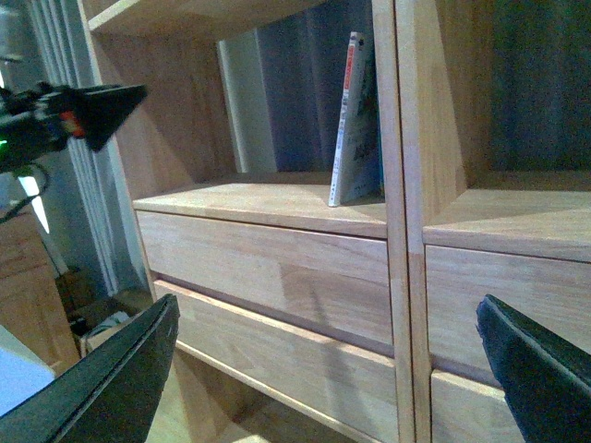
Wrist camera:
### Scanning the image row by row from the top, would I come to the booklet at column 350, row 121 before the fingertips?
Yes.

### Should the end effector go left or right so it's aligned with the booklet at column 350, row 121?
Right.

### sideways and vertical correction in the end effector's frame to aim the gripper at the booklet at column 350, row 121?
Right: 57 millimetres, then down: 43 millimetres.

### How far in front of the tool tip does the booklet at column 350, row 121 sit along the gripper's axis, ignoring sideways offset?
371 millimetres.

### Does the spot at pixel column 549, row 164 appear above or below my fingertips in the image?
Above.

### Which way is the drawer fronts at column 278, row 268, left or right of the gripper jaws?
Left.

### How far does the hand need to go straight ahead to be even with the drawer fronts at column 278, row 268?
358 millimetres.

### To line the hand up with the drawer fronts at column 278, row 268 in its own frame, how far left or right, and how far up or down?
Left: 34 millimetres, then down: 252 millimetres.

